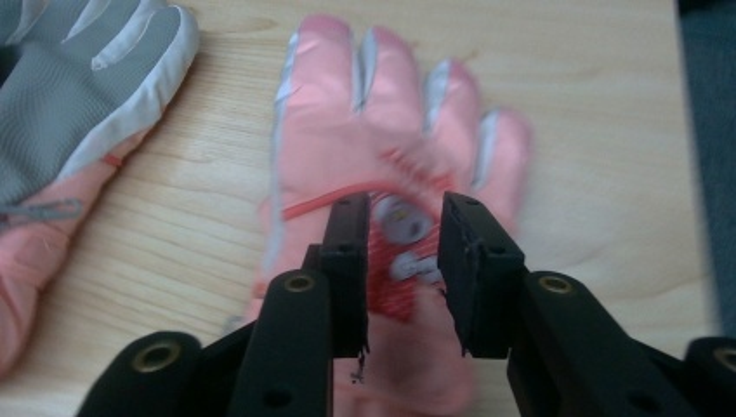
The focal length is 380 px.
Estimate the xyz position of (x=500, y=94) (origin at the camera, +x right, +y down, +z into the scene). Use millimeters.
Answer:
(70, -59, 196)

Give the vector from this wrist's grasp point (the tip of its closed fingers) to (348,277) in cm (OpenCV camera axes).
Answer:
(-1.3, 0.7, -3.6)

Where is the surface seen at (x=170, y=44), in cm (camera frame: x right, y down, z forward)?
(-9.5, -7.9, 18.1)

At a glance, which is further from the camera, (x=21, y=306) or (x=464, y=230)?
(x=21, y=306)

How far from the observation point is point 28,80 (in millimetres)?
160

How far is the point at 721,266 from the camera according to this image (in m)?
0.662

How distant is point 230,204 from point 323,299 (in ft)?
0.404

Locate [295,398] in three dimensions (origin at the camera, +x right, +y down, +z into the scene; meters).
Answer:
(-0.009, 0.024, 0.047)

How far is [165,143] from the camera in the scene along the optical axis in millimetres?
189

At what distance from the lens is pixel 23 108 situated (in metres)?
0.153

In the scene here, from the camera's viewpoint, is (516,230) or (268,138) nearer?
(516,230)

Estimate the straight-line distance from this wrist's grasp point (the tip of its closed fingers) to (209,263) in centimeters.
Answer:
9.5

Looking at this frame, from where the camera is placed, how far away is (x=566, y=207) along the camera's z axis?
17.1 cm

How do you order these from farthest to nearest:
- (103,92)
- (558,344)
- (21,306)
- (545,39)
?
(545,39) → (103,92) → (21,306) → (558,344)

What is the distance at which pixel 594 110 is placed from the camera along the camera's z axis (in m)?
0.192

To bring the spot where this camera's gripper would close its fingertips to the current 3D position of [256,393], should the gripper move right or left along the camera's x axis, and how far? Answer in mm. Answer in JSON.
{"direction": "left", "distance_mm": 23}

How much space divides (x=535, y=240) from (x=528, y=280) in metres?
0.104

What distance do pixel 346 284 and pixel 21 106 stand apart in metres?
0.167

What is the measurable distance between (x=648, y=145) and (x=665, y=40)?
7.3 cm

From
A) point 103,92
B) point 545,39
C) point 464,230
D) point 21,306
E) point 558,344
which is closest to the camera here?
point 558,344

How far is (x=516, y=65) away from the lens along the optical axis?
0.204 metres

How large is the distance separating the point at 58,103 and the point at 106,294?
0.084 m

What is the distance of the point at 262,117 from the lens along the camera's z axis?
0.193 m

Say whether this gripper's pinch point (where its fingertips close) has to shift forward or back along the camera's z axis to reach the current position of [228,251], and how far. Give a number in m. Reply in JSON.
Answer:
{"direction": "forward", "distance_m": 0.054}

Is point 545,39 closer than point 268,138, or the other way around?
point 268,138

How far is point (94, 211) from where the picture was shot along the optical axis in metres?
0.175

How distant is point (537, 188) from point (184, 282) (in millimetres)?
163
